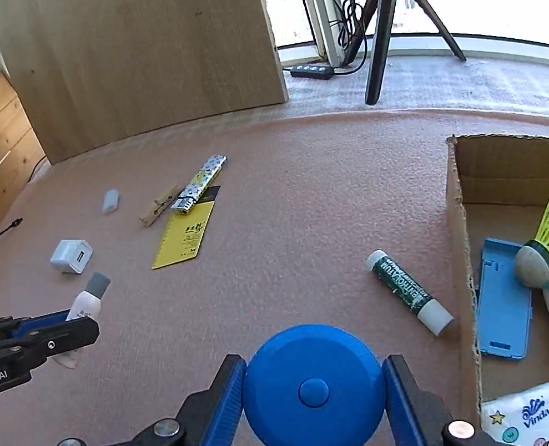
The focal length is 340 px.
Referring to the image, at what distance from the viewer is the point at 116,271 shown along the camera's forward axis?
1.049ft

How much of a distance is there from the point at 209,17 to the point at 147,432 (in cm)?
44.9

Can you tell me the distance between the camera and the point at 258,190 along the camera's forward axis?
1.069ft

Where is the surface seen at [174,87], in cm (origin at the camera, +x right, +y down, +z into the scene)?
(-14.9, -20.1, 46.2)

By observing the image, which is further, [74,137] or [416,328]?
[74,137]

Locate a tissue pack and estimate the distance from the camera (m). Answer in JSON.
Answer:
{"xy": [530, 417], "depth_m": 0.104}

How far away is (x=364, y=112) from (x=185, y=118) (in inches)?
10.72

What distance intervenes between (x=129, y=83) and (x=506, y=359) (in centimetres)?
57.0

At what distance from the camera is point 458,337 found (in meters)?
0.178

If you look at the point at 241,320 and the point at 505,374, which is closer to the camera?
the point at 505,374

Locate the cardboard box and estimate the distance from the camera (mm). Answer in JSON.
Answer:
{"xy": [464, 234], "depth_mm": 151}

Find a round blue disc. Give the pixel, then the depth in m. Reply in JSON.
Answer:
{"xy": [314, 392], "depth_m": 0.101}

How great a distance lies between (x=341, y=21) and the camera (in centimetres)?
40.5

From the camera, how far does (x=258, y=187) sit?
0.328 meters

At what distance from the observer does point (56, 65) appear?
0.475m

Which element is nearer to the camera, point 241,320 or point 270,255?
point 241,320

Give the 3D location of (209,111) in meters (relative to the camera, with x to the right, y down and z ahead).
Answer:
(-0.096, -0.163, 0.475)

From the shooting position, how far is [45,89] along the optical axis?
51.4 cm

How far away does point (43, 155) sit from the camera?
691 millimetres

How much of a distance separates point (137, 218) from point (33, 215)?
32.1cm

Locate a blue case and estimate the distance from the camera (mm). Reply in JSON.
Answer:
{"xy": [503, 306], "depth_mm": 168}

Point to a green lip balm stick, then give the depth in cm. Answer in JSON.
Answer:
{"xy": [408, 292], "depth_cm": 19.5}
